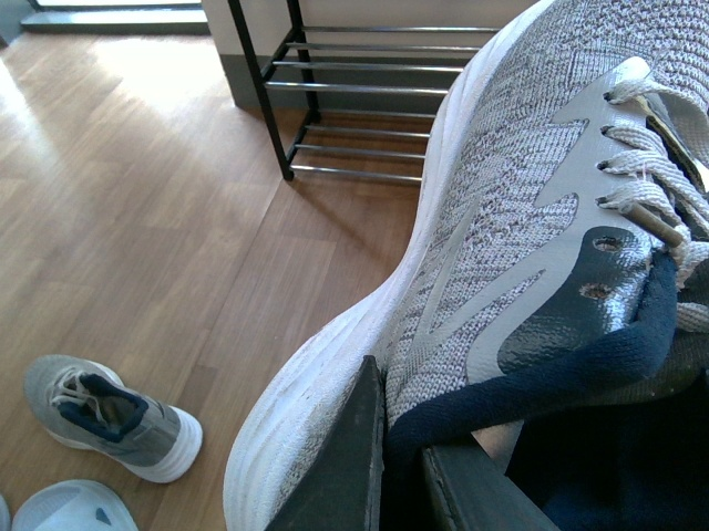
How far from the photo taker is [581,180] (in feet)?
0.301

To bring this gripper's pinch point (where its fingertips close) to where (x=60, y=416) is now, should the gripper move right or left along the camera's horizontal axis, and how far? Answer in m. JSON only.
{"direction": "left", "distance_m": 0.358}

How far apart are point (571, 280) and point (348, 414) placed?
0.043 meters

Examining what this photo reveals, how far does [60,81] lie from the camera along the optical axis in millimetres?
1238

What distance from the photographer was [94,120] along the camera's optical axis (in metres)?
1.094

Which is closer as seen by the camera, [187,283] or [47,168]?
[187,283]

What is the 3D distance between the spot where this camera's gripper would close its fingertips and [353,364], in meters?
0.015

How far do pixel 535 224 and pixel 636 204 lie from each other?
0.057 feet

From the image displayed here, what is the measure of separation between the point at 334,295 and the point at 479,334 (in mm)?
620

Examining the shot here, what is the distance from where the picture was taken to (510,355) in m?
0.068

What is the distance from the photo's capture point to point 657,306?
0.068m

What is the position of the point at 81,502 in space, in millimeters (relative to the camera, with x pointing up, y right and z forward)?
(-281, -331, 529)

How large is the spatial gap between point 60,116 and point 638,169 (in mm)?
1365

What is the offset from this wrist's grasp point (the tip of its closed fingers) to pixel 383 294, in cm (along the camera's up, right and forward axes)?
(1.5, 0.1, 3.8)

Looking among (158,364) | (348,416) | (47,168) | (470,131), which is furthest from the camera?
(47,168)

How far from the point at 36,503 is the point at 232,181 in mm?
599

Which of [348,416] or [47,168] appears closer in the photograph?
[348,416]

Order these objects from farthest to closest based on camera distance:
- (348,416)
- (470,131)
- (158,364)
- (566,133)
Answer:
(158,364) → (470,131) → (566,133) → (348,416)

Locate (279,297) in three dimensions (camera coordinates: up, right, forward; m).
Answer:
(-0.042, -0.119, 0.699)

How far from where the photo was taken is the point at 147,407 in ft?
1.675

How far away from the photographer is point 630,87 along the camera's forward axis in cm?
10.8

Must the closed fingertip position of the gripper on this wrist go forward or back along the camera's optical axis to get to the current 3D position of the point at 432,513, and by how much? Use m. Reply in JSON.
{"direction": "back", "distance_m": 0.036}

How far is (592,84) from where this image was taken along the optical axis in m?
0.117

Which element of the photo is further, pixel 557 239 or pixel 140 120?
pixel 140 120

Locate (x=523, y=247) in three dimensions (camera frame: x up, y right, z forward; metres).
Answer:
(0.004, 0.032, 0.084)

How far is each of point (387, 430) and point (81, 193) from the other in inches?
41.06

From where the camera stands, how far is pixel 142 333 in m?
0.686
